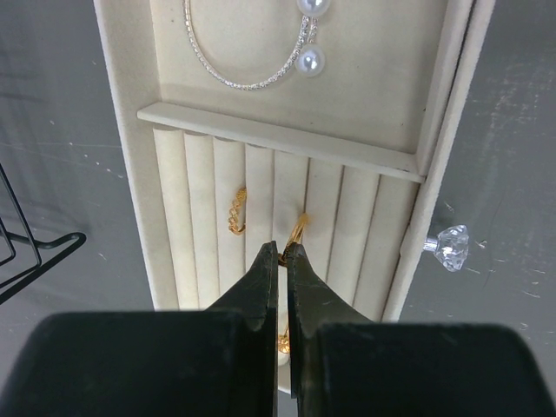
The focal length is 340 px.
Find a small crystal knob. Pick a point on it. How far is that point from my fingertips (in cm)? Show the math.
Where the fingertips would meet: at (284, 252), depth ≈ 14.9 cm
Small crystal knob: at (450, 245), depth ≈ 13.3 cm
Forward = object depth - fingertip depth = 13.3 - 14.9 = -1.6 cm
Right of the fingertips ≈ 6.5 cm
Down from the fingertips ≈ -0.5 cm
Straight-line distance = √(forward² + right² + down²) = √((-1.6)² + 6.5² + (-0.5)²) = 6.7 cm
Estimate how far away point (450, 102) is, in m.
0.104
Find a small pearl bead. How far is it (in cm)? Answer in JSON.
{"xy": [309, 64], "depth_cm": 12.8}
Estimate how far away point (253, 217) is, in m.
0.165
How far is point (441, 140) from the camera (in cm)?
10.8
